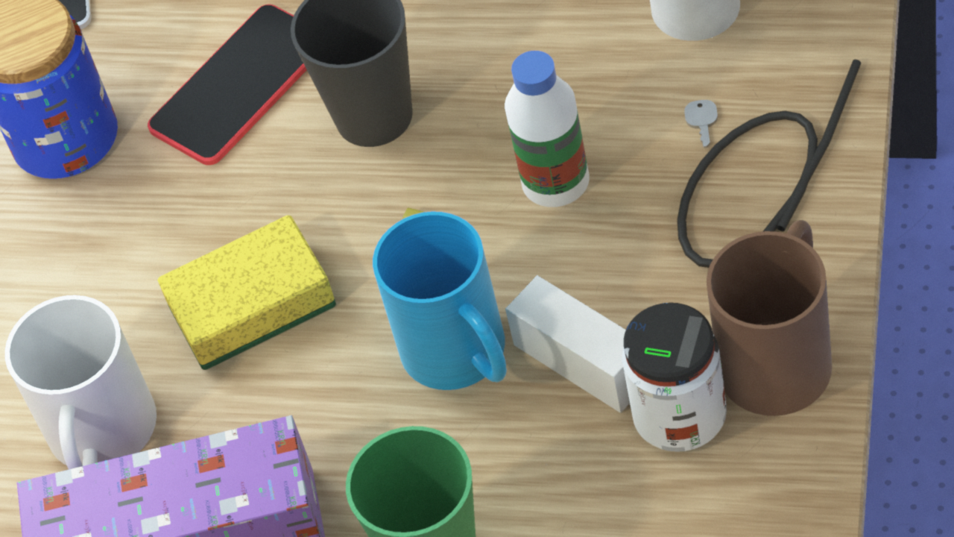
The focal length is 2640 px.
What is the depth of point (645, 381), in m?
1.723
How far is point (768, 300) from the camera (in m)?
1.811
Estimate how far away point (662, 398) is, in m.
1.727
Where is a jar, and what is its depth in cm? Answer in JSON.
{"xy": [674, 377], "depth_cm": 170.9}
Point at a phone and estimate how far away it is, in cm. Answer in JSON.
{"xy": [232, 88], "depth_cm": 202.2}
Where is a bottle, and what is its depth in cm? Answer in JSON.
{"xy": [545, 132], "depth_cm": 185.1}
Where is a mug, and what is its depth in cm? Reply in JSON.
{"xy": [768, 296], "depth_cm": 180.7}
